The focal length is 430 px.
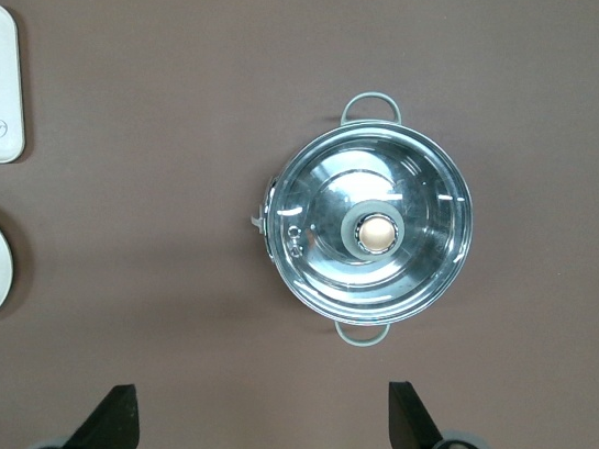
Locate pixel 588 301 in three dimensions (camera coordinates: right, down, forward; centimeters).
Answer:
(43.5, 11.6, 63.9)

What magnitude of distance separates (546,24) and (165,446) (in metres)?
0.85

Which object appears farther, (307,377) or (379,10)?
(307,377)

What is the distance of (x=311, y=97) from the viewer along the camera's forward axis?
60.6cm

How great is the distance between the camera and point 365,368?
2.147 ft

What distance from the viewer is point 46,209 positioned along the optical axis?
63.0 centimetres

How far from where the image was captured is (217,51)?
1.967 ft

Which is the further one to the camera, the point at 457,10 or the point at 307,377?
the point at 307,377

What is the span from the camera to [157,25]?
596 mm

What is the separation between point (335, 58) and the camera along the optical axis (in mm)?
600

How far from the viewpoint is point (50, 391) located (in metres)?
0.66

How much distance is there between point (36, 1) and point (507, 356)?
2.829ft

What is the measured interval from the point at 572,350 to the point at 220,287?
1.793 feet

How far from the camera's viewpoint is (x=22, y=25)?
23.51 inches

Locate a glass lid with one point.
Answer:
[373, 234]

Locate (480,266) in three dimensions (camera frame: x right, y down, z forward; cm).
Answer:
(26.9, 6.2, 63.4)

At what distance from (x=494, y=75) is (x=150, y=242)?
55.0 centimetres
